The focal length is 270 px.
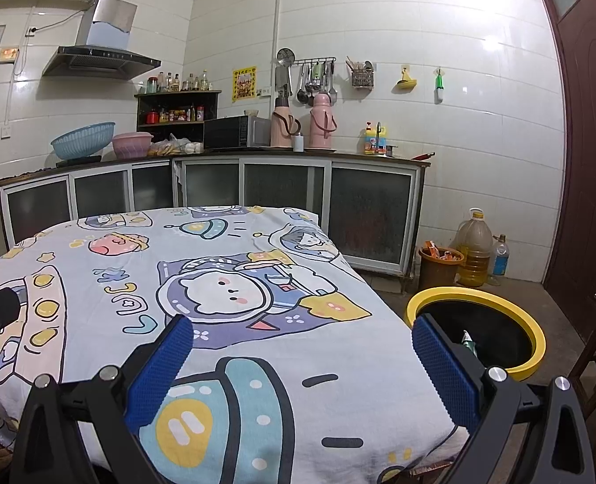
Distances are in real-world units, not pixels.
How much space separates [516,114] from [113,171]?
2816 mm

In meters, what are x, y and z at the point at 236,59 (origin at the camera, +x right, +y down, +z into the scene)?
(-0.580, -1.672, 2.053)

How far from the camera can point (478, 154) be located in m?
1.520

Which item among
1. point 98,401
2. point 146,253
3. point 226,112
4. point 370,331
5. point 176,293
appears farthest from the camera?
point 226,112

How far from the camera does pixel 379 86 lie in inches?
65.74

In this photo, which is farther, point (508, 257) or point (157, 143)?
point (157, 143)

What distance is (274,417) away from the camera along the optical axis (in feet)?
0.571

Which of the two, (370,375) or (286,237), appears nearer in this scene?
(370,375)

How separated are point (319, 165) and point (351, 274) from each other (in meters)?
1.101

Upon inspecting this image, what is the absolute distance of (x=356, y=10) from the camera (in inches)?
59.94

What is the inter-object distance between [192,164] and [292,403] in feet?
6.492

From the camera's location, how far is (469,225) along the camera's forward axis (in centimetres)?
156.0

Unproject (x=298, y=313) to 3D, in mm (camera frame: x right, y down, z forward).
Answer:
(0, 88, 326)

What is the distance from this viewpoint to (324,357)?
242 mm

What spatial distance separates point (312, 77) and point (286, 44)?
428 mm

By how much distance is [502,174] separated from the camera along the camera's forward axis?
4.841 feet

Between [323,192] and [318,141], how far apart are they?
1.653ft

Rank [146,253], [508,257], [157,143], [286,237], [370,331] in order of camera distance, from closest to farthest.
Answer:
[370,331] → [146,253] → [286,237] → [508,257] → [157,143]

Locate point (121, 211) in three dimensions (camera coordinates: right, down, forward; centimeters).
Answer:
(-122.8, -20.5, 159.6)

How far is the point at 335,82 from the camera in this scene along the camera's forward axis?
1.790 meters

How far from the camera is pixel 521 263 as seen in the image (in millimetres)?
1541

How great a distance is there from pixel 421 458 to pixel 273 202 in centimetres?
157.1

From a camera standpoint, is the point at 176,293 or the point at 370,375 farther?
the point at 176,293
